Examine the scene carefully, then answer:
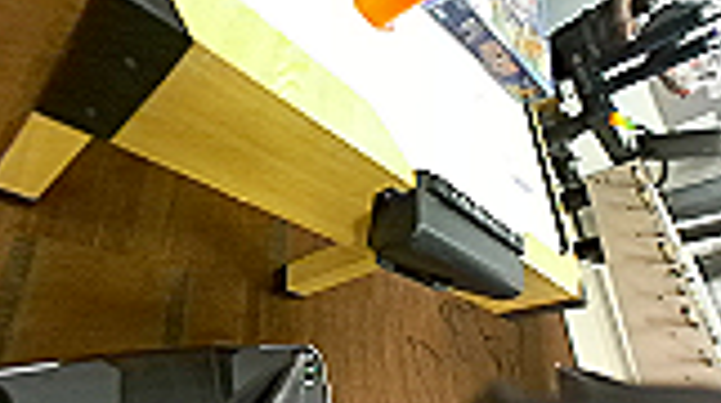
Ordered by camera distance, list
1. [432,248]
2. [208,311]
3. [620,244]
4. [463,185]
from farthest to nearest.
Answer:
1. [620,244]
2. [208,311]
3. [463,185]
4. [432,248]

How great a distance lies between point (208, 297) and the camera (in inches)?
40.85

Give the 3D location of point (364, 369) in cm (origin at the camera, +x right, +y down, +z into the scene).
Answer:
(1.5, 56.2, 135.8)

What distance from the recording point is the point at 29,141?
2.042 feet

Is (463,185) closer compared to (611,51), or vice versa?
(463,185)

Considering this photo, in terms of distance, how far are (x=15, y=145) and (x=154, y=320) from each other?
0.466 m

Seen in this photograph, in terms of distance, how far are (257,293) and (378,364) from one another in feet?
1.762

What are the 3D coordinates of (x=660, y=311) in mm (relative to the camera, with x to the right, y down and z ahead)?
(1218, 446, 1642)

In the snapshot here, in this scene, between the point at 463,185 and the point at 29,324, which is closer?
the point at 463,185

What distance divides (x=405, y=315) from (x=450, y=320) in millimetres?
342

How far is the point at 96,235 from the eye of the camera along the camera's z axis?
2.928ft

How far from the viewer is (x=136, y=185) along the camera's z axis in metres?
0.993

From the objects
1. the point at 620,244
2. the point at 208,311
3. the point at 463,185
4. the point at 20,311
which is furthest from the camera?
the point at 620,244

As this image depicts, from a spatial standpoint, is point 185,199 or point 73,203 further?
point 185,199

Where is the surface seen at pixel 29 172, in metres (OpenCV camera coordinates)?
(-0.565, -0.050, 0.695)

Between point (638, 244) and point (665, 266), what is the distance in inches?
5.64

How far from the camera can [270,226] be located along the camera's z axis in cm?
126.0

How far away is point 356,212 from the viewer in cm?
42.5

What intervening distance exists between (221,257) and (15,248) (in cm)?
43.4

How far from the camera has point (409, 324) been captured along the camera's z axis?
5.308 feet

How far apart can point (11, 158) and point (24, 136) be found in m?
0.084

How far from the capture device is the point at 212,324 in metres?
1.024

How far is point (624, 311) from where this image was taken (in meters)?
1.762
